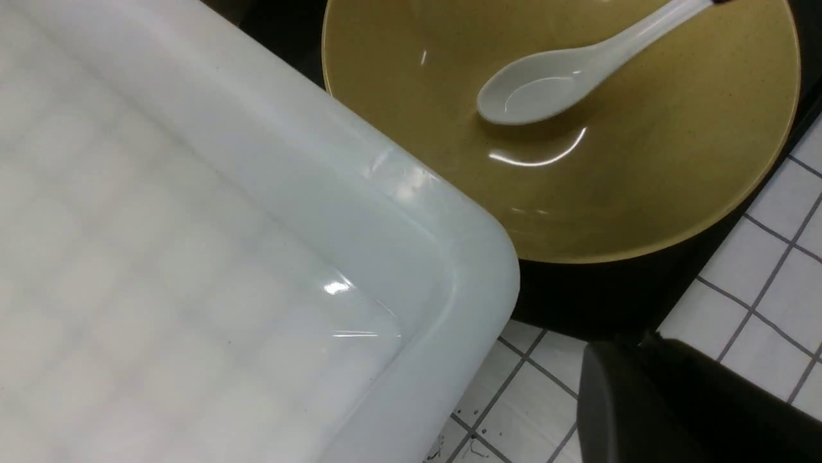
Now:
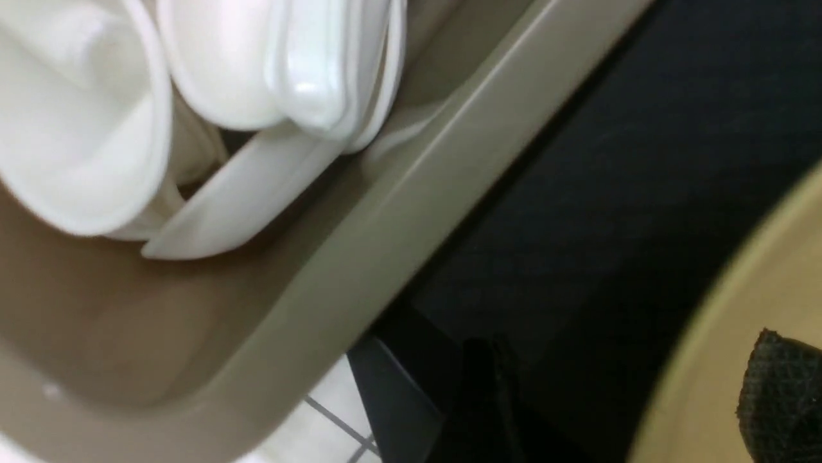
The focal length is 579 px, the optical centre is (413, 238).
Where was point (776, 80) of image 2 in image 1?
out of view
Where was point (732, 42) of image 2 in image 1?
out of view
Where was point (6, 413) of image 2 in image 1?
out of view
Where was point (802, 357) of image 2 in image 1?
on the gripper
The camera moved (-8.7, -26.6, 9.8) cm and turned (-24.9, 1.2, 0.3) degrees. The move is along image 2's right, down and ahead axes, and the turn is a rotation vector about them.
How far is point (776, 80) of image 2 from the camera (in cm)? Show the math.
Same point in image 1: out of view, so can't triangulate
Estimated depth ≈ 18.3 cm
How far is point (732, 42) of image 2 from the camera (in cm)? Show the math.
Same point in image 1: out of view, so can't triangulate
Estimated depth ≈ 18.3 cm
